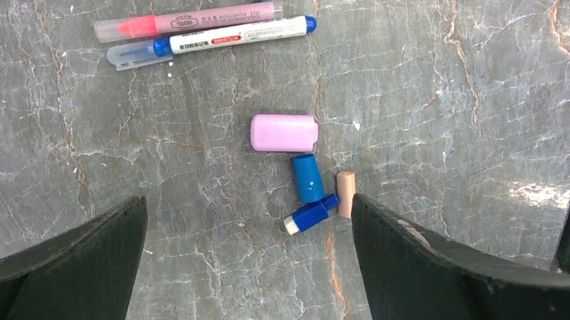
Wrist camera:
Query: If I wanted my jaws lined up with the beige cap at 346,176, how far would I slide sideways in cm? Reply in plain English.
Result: I need to move sideways to line up with the beige cap at 346,176, and the move is 6.6 cm right.
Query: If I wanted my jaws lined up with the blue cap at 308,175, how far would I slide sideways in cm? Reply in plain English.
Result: I need to move sideways to line up with the blue cap at 308,175, and the move is 3.9 cm right.
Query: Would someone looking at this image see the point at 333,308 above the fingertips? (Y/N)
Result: N.
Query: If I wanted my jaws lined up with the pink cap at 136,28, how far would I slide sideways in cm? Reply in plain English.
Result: I need to move sideways to line up with the pink cap at 136,28, and the move is 7.0 cm left.
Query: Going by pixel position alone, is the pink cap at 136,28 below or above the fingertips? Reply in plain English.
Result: The pink cap at 136,28 appears above the fingertips in the 2D image.
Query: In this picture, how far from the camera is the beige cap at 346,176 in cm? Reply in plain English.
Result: The camera is separated from the beige cap at 346,176 by 23.7 cm.
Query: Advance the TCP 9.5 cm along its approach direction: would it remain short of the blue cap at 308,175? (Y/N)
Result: N
